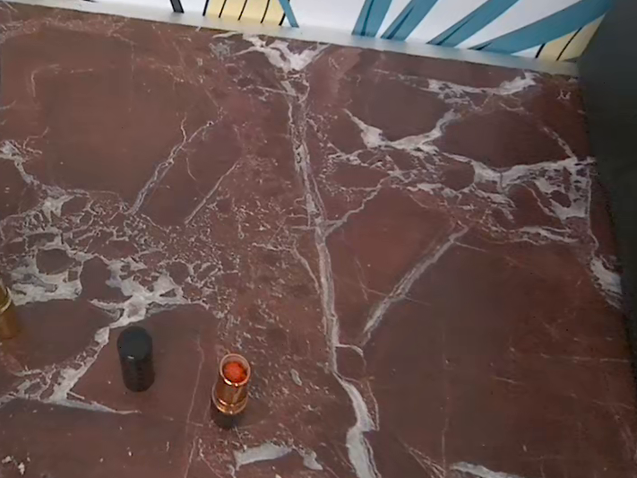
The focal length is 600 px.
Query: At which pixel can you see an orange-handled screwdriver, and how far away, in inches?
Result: Not in this picture
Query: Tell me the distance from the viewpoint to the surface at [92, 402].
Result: About 13.8 inches
